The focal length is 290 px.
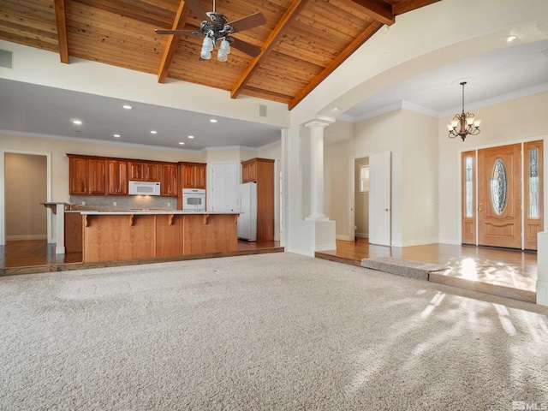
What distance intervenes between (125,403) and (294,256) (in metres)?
4.91

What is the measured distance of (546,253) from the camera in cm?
300

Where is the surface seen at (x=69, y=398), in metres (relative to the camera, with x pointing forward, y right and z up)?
(1.51, -1.05, -0.99)

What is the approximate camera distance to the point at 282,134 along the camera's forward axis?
6848 mm

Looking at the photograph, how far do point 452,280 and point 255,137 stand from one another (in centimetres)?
565

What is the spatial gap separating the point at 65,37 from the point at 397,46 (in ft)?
15.5

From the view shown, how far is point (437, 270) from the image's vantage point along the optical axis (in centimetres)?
412

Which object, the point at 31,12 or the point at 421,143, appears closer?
the point at 31,12

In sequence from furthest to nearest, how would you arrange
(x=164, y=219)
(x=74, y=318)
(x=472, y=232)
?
(x=472, y=232) → (x=164, y=219) → (x=74, y=318)

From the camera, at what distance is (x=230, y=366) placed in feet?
5.99

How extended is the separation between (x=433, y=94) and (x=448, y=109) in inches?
51.4

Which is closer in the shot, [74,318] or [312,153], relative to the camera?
[74,318]

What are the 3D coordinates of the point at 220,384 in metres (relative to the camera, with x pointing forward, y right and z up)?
(1.63, -0.30, -1.00)

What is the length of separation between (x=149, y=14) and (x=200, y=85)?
1.64 meters

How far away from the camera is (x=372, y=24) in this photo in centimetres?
464

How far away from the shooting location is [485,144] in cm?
671

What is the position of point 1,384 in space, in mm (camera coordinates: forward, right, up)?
(1637, -1522, -997)

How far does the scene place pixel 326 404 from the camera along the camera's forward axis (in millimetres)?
1469

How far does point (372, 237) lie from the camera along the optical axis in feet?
24.4

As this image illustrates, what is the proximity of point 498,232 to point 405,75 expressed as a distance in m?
4.38

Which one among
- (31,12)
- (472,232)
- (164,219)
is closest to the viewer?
(31,12)

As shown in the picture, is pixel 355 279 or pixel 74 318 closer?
pixel 74 318

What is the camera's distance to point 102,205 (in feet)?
27.6
